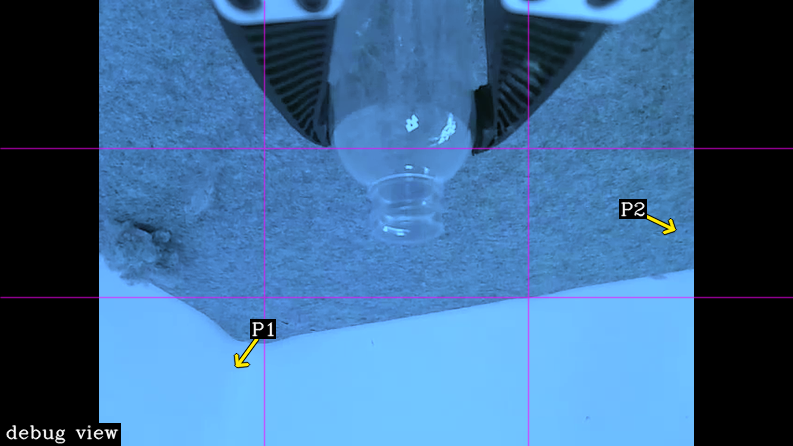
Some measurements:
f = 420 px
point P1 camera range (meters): 0.520
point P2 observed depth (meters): 0.362
